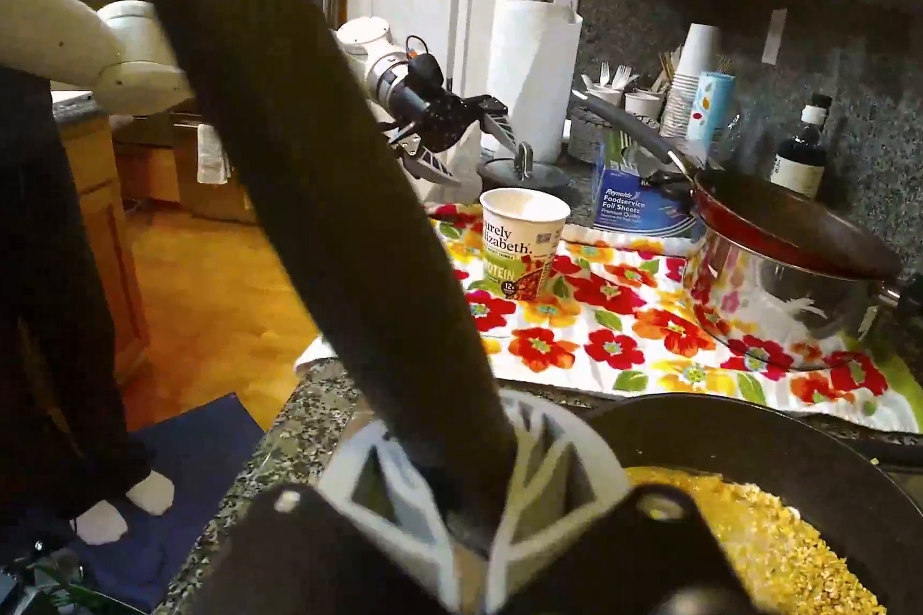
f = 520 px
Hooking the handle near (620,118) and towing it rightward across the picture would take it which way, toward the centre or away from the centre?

away from the centre

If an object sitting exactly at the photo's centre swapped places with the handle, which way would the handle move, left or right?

left

